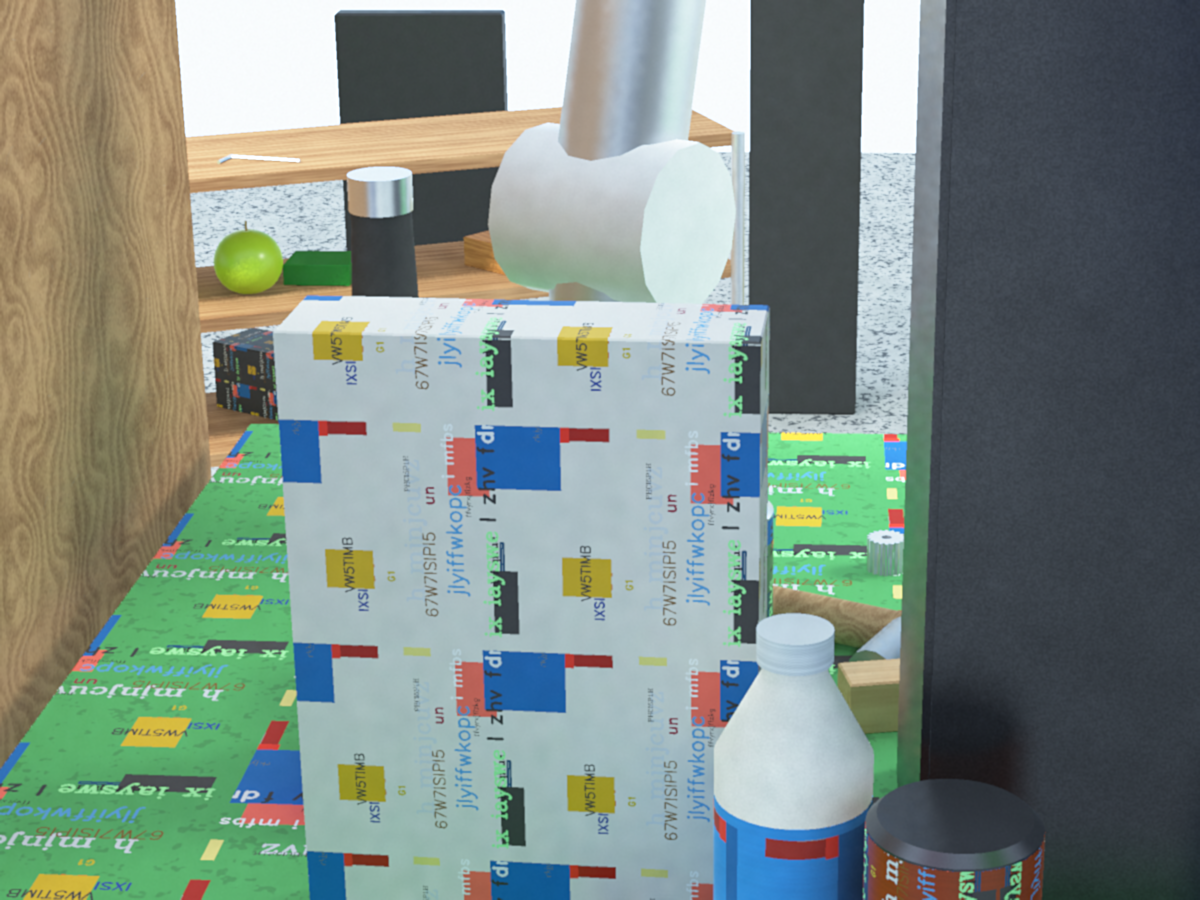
- Which is the far one, the gear at [885, 553] or the surface at [847, 881]?
- The gear at [885, 553]
- how far away is the bottle at [792, 776] from the camera in this shot
- 88.7cm
- What distance is the surface at [1198, 641] from the camera at?
- 88.1cm
- Which of the two, the surface at [804, 334] or the surface at [646, 642], is further from the camera?
- The surface at [804, 334]
- Between the surface at [241, 446] and the surface at [439, 665], which is further from where the shot was taken?
- The surface at [241, 446]
- what is distance of the surface at [53, 726] to the camera
- 122.0cm
